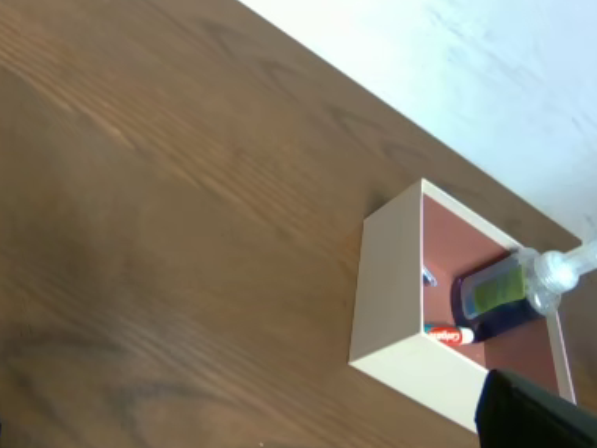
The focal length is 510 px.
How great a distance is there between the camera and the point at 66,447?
1.021 ft

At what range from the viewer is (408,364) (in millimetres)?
470

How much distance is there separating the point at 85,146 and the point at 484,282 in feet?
1.454

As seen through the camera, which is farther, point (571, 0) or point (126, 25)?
point (571, 0)

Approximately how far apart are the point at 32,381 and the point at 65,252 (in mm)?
100

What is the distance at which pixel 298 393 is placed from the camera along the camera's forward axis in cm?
44.1

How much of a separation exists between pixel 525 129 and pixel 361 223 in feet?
1.124

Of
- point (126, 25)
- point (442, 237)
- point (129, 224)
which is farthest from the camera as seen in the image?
point (442, 237)

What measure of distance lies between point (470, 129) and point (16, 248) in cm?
66.2

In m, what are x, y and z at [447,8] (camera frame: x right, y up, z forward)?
(0.186, 0.275, 0.677)

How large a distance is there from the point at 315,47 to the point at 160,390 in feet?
1.762

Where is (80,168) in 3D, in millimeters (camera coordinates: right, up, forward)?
(-187, 48, 416)

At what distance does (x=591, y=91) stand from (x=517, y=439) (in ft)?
2.519

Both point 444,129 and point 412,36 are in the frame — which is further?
point 444,129

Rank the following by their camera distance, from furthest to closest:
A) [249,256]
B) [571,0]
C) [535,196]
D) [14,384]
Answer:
[535,196] → [571,0] → [249,256] → [14,384]

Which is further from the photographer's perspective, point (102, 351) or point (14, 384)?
point (102, 351)

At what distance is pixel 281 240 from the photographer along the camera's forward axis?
518 millimetres

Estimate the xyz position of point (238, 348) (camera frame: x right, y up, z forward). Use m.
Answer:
(-0.051, -0.105, 0.426)

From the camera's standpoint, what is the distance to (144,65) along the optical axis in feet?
1.723

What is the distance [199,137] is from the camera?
0.521 m

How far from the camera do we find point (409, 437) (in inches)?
19.38

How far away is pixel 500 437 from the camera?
0.309 ft

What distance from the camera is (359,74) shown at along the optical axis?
755 mm
